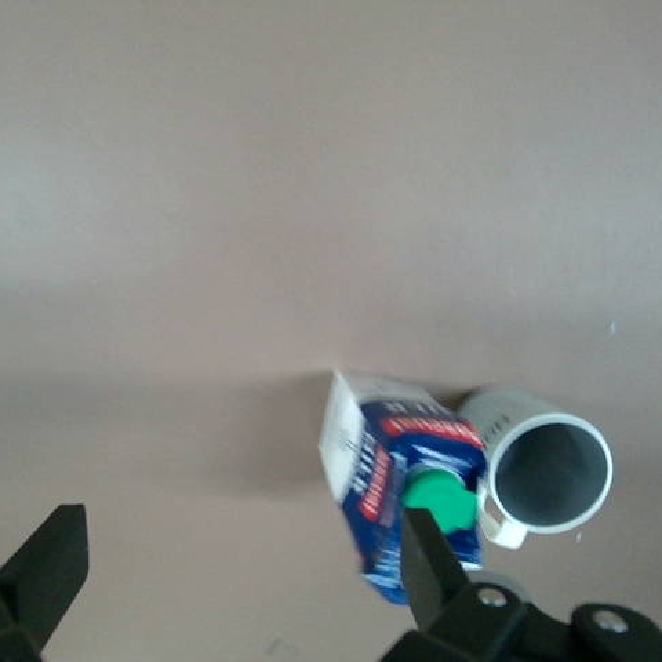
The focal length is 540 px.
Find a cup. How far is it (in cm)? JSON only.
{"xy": [546, 482], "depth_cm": 39.9}
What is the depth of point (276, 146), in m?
0.420
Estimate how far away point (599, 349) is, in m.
0.437
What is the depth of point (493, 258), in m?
0.429
